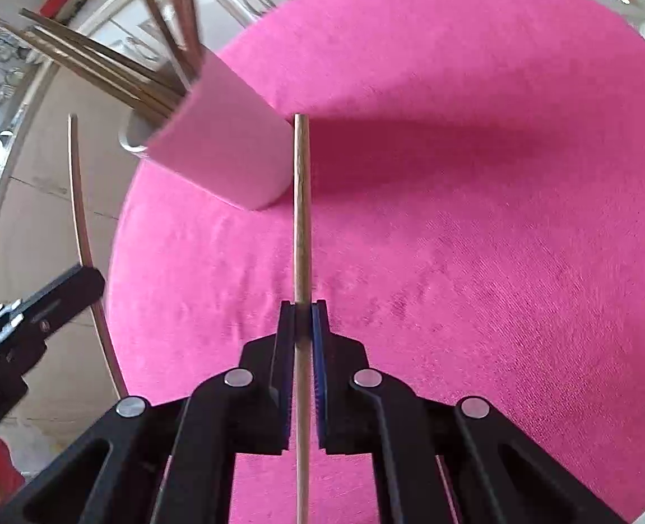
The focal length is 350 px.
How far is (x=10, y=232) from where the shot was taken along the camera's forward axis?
74.7 centimetres

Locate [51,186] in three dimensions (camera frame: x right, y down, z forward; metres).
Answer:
(-0.885, -0.223, 0.858)

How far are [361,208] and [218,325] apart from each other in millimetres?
136

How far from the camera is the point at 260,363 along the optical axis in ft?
0.30

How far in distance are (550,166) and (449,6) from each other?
16.0 cm

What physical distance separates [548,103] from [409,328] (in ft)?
0.54

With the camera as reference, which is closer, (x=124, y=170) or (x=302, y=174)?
(x=302, y=174)

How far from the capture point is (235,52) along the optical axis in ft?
1.05

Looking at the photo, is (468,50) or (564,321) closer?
(564,321)

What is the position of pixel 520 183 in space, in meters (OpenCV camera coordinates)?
(0.114, -0.042, 0.171)

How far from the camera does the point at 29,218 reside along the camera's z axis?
80.2 cm

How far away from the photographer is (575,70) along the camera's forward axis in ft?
0.51

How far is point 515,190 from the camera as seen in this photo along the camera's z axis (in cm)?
17.1

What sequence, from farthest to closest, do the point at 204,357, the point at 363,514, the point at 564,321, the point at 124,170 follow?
the point at 124,170, the point at 204,357, the point at 363,514, the point at 564,321

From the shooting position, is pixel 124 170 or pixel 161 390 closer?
pixel 161 390

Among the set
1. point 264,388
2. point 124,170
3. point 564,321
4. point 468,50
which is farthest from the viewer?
point 124,170

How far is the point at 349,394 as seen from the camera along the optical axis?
0.266ft

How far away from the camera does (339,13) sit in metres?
0.26

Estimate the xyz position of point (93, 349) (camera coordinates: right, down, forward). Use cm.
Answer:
(-90.4, 38.1, 113.8)

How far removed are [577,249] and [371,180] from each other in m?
0.13

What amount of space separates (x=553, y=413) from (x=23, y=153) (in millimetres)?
1273

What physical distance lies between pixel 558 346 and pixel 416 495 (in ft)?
0.47

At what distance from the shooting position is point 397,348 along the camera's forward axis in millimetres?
187
